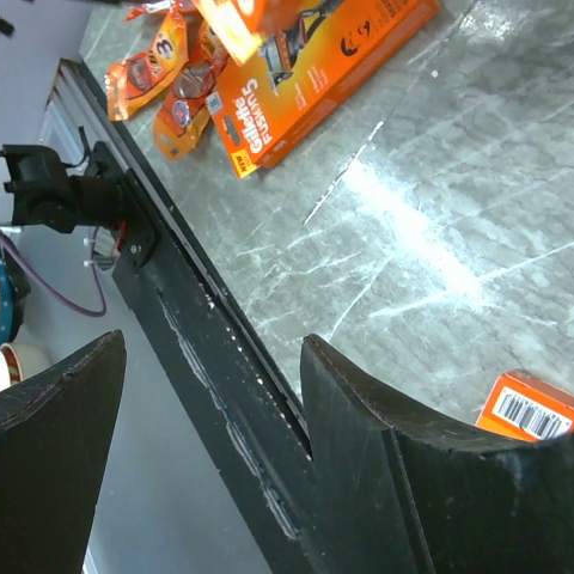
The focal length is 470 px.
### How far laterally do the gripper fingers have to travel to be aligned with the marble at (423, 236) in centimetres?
14.0 cm to the right.

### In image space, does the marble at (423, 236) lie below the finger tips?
No.

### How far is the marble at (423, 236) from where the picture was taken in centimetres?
32.4 cm.

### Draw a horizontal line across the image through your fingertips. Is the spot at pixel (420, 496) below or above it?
Below.

